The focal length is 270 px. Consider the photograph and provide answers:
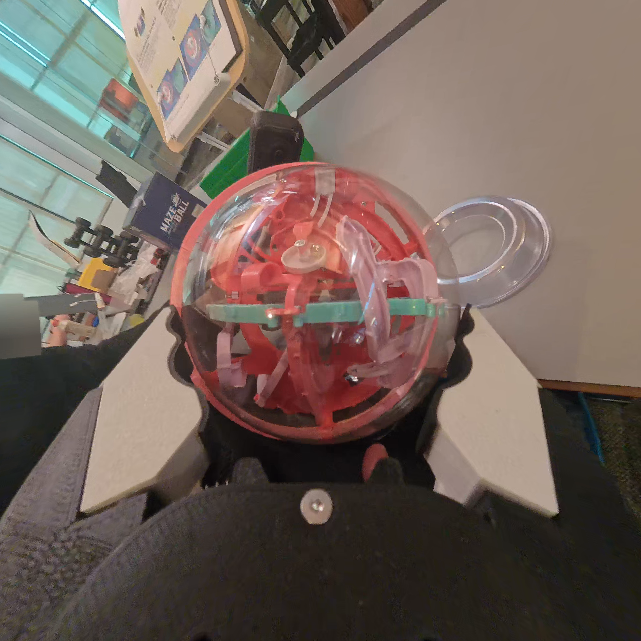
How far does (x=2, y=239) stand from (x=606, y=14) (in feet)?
19.712

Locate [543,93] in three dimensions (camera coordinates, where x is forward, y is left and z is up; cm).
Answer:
(25.5, -21.1, 21.5)

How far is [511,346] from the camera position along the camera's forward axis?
20.1 centimetres

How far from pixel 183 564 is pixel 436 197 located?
34.0 cm

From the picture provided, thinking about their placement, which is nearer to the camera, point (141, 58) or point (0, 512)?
point (0, 512)

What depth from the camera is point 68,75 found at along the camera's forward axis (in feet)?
13.889

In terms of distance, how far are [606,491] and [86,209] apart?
6.257 m

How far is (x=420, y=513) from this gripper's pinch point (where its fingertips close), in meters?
0.117

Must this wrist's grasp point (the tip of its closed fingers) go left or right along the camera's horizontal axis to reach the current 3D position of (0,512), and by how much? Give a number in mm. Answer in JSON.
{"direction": "left", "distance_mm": 206}

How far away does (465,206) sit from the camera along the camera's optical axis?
0.817 ft

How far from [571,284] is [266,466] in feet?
0.963

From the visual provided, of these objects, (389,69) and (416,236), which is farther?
(389,69)

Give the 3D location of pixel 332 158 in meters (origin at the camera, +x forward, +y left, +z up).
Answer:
(0.470, -0.021, 0.283)

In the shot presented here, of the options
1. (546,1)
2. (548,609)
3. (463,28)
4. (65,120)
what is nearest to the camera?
(548,609)

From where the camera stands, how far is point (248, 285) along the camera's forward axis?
12.0cm

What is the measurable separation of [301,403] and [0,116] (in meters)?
6.412

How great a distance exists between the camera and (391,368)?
115 mm

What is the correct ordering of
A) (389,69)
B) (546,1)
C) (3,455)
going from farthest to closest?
1. (389,69)
2. (546,1)
3. (3,455)

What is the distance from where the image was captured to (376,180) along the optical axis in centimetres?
13.2

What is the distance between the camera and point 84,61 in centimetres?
434.7

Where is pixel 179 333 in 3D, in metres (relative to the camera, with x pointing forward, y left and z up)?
(0.116, 0.060, -0.005)

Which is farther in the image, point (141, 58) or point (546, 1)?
point (141, 58)

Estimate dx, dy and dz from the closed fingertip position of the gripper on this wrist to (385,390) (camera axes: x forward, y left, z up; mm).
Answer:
(-35, -28, -45)

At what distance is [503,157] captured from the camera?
0.851 feet

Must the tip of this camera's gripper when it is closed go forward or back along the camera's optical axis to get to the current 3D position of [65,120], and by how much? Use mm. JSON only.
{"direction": "forward", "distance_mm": 3919}

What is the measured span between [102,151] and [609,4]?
6141 mm

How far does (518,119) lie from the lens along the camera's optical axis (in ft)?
0.862
